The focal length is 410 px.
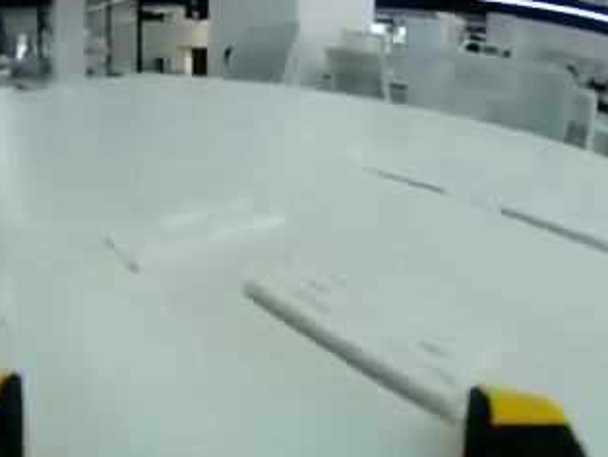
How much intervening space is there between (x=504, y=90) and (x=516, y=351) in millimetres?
1033

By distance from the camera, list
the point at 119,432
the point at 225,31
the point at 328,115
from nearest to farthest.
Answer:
1. the point at 119,432
2. the point at 328,115
3. the point at 225,31

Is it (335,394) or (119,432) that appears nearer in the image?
(119,432)

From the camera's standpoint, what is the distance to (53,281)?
0.16 metres

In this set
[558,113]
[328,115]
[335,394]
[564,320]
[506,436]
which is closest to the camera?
[506,436]

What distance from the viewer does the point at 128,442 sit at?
0.10 m

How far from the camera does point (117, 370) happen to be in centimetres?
12.0

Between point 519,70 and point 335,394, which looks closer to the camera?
point 335,394

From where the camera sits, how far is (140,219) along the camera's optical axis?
8.94 inches

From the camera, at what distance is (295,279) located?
0.592ft

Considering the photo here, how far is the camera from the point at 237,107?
0.66 meters

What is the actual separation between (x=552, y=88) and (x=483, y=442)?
107.9 cm

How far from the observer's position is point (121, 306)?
15.1cm

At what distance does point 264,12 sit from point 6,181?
2.75m

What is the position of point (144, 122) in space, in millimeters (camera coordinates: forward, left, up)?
(514, 218, 145)

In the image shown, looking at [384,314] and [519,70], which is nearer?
[384,314]

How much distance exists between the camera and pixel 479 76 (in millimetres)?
1004

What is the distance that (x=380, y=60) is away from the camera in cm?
210.9

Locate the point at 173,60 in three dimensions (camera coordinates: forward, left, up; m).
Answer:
(4.469, 1.559, 2.047)

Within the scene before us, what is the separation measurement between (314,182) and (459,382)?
20.2cm

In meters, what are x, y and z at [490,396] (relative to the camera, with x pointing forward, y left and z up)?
(0.095, -0.051, -0.045)

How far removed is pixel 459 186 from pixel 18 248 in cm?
31.6

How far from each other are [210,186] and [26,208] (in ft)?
0.44
